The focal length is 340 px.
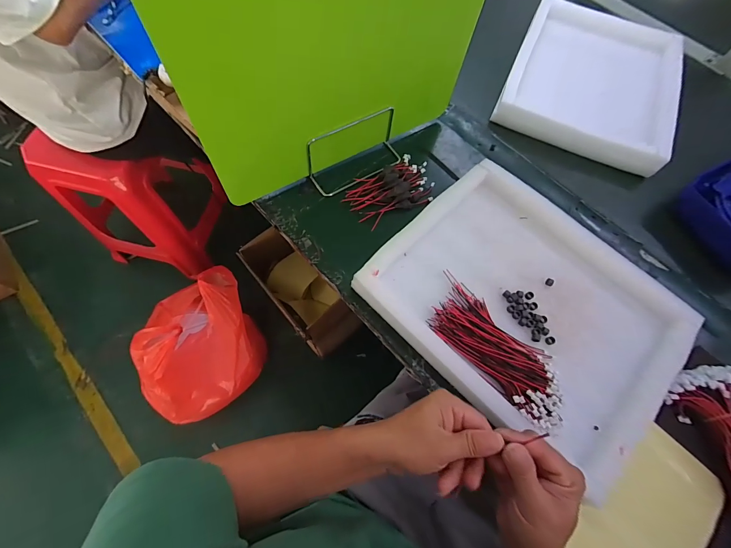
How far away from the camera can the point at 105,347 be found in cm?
111.5

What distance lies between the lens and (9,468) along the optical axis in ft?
3.17

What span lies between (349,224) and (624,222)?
0.47 meters

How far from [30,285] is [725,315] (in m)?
1.77

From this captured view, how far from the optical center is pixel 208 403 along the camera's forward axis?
0.94 m

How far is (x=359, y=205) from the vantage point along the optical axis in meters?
0.52

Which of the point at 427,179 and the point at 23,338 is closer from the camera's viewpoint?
the point at 427,179

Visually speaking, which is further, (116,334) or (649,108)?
(116,334)

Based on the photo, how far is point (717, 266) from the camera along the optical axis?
49.4 cm

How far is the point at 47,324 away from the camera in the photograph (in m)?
1.12

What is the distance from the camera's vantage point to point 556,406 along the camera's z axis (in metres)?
0.37

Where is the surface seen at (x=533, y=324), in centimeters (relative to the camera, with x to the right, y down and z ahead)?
(21.3, 6.4, 43.3)

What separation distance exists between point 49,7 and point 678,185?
3.265 feet

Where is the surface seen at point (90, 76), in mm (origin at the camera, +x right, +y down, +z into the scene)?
(-554, -399, 688)

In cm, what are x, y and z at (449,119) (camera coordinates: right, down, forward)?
(14.9, -27.3, 60.3)

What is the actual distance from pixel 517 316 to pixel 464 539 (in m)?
0.31

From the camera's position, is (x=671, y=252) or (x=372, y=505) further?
(x=671, y=252)

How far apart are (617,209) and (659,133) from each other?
138 millimetres

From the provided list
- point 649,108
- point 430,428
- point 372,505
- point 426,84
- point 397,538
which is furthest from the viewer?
point 649,108

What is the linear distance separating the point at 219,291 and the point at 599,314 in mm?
865

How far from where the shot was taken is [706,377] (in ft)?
1.24

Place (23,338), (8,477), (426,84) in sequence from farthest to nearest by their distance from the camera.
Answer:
(23,338)
(8,477)
(426,84)

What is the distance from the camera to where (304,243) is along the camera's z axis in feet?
1.62
